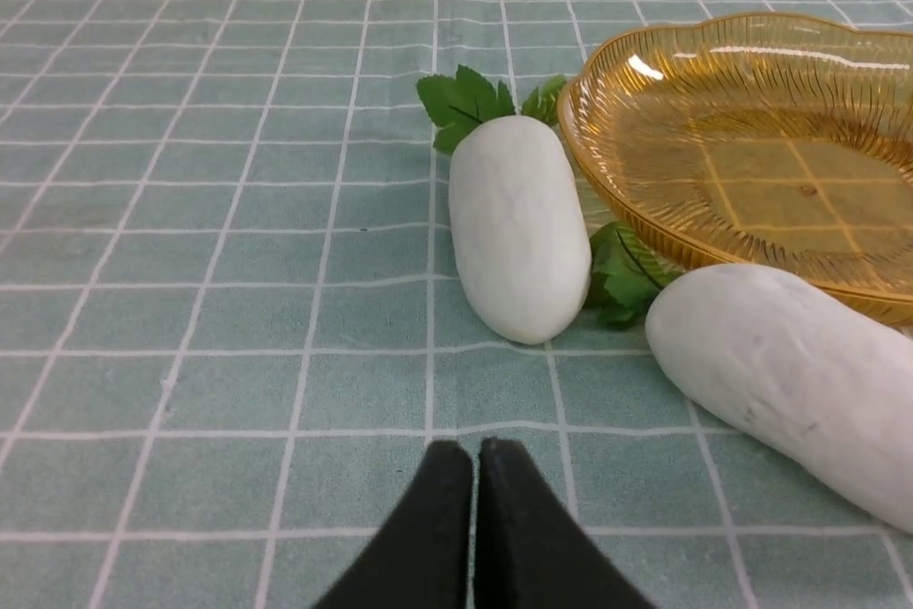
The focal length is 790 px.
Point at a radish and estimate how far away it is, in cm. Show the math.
Pixel: (806, 374)
Opposite edges: (806, 468), (892, 329)
Span in the image = sqrt((892 - 806)^2 + (468 - 329)^2) = 163 px
True span ≈ 5.0 cm
Distance from the camera = focal length * true span / span in the image = 790 * 5.0 / 163 = 24.2 cm
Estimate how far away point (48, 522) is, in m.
0.241
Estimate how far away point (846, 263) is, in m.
0.338
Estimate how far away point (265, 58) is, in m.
0.484
